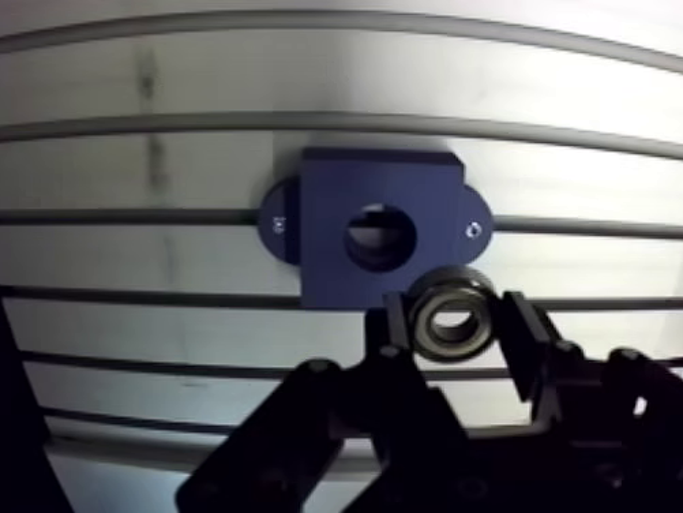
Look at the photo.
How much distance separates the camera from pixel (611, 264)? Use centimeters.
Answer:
approximately 28.0 cm
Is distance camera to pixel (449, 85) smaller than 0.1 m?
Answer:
no
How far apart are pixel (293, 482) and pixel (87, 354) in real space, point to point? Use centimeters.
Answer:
approximately 25.0 cm
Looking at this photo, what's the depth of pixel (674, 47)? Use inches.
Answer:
approximately 8.8 in
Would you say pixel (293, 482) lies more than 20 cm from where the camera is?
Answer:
no
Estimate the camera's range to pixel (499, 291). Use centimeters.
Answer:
approximately 28.6 cm
